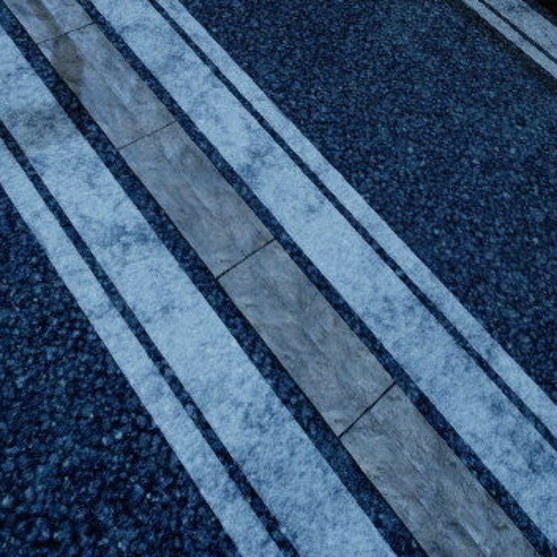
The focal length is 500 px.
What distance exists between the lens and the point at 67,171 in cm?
349

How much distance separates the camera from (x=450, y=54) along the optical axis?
4.97 m

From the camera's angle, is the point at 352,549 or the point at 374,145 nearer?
the point at 352,549

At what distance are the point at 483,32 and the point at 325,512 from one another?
4797 mm

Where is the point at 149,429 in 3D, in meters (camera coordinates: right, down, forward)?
(-0.78, 0.87, 3.09)

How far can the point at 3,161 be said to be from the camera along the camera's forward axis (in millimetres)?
3383

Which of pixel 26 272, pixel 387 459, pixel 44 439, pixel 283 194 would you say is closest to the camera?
pixel 44 439

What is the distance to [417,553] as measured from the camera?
10.8 feet

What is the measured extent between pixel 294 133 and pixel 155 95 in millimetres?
1197

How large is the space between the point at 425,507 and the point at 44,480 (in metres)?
2.20

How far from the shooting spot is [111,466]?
117 inches

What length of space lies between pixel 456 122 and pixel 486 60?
3.28ft

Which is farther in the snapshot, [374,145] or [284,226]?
[374,145]

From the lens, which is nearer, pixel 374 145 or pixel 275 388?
pixel 275 388

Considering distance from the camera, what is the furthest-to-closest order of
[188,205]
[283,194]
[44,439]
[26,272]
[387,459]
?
[283,194] → [188,205] → [387,459] → [26,272] → [44,439]

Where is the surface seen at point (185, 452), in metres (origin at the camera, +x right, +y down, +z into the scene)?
(-0.56, 0.98, 3.11)

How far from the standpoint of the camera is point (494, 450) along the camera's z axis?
3650 millimetres

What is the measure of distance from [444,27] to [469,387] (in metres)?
3.62

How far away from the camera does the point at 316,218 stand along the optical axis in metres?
3.90

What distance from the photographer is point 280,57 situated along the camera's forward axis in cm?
440

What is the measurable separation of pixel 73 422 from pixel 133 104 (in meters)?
2.36

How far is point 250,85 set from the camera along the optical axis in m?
4.20

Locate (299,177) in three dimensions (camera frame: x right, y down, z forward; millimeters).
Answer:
(152, -824, 3988)
